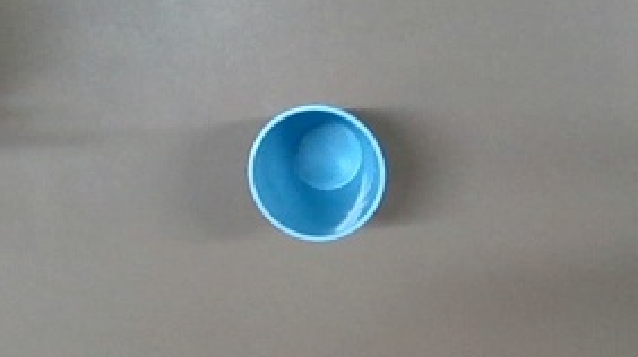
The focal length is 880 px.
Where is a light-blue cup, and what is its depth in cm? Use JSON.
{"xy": [315, 161], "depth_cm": 60.0}
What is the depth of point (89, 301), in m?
0.632
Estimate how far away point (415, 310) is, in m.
0.627
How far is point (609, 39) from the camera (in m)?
0.584
